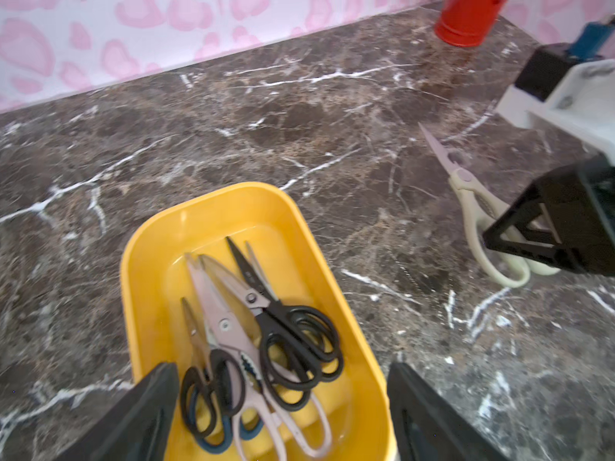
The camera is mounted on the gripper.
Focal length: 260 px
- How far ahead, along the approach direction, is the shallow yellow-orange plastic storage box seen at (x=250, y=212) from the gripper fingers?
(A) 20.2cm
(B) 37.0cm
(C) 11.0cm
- A
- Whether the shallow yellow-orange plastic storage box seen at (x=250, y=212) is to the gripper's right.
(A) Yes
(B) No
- B
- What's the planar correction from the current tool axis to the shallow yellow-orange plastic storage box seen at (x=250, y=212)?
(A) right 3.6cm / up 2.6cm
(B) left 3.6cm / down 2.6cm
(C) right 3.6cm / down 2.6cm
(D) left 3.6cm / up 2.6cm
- B
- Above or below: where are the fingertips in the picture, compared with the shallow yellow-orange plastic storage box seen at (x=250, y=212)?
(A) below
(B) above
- A
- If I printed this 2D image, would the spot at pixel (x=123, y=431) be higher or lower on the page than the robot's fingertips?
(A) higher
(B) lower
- B
